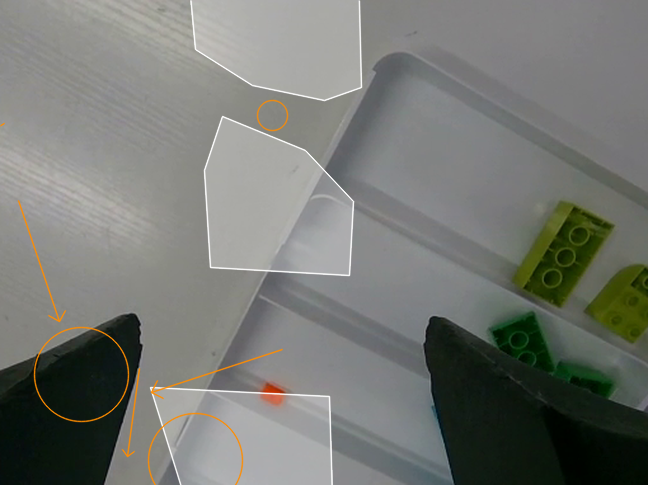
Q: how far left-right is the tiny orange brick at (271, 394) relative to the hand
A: Left 16 mm.
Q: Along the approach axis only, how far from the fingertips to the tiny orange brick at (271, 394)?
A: Around 84 mm.
